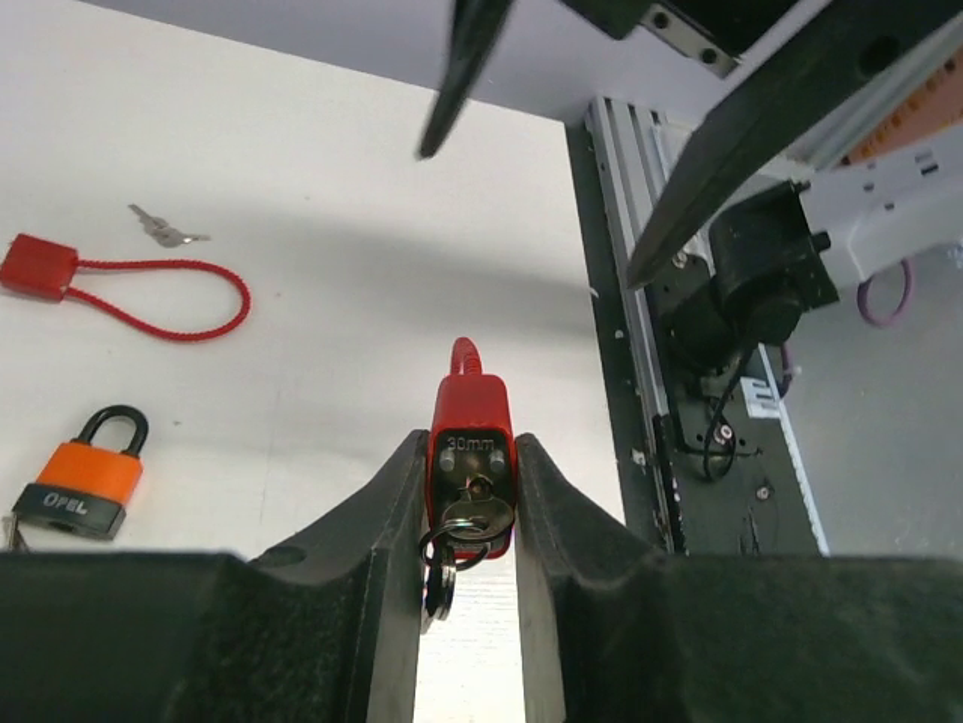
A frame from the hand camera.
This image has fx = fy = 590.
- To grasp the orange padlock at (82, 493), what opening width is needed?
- about 4.3 centimetres
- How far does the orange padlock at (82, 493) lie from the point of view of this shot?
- about 29.1 centimetres
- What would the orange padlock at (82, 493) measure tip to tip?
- about 7.0 centimetres
